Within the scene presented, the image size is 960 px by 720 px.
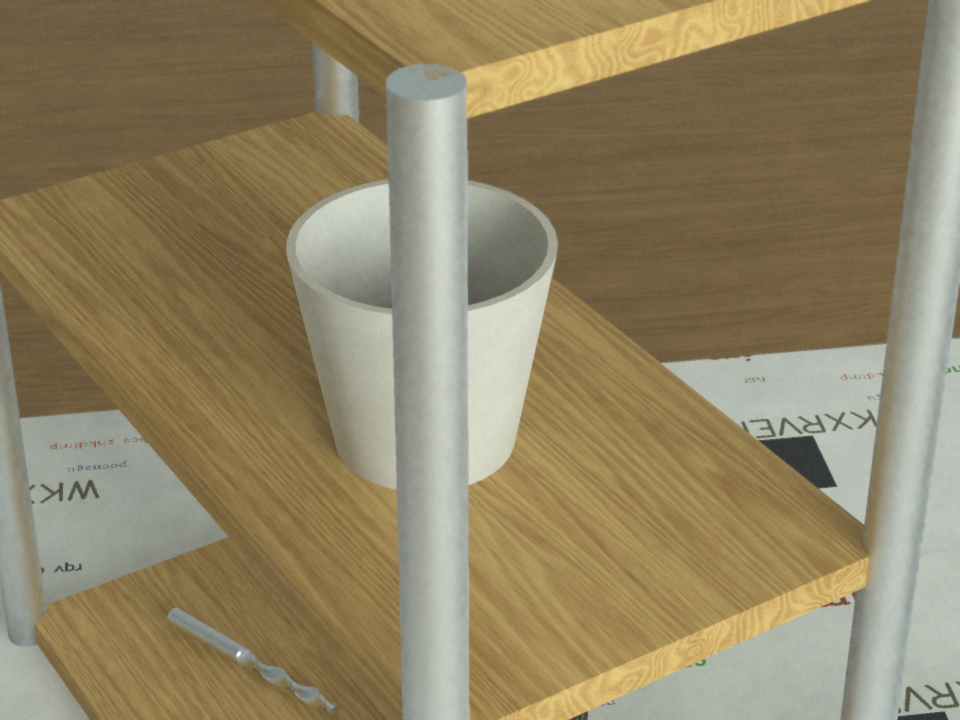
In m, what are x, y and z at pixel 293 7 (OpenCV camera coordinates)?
(-0.047, -0.089, 0.553)

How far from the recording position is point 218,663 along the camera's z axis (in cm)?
95.7

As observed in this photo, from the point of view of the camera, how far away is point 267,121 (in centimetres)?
305.3

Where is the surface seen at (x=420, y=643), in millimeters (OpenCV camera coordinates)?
(-16, 76, 586)

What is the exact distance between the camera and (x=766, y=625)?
26.67 inches

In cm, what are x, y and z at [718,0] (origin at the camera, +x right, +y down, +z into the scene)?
(5.9, -8.9, 54.1)

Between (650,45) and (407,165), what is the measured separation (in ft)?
0.24

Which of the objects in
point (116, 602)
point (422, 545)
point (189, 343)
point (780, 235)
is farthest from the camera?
point (780, 235)

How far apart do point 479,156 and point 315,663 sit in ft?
6.74

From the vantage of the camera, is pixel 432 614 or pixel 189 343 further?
pixel 189 343

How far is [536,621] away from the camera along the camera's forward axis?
0.66 m

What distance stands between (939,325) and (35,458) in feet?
1.94

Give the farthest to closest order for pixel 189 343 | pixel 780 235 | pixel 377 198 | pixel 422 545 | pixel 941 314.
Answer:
pixel 780 235
pixel 189 343
pixel 377 198
pixel 941 314
pixel 422 545

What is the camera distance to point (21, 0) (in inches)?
133.31

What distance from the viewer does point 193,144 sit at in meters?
3.00

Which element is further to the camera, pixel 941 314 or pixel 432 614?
pixel 941 314

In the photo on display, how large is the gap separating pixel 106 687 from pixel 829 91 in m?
2.34

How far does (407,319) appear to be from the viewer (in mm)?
530

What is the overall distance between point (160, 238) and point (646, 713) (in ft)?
0.97

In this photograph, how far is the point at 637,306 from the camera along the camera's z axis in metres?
2.65

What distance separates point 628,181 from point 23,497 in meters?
2.03

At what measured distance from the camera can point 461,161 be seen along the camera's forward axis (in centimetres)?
51.0
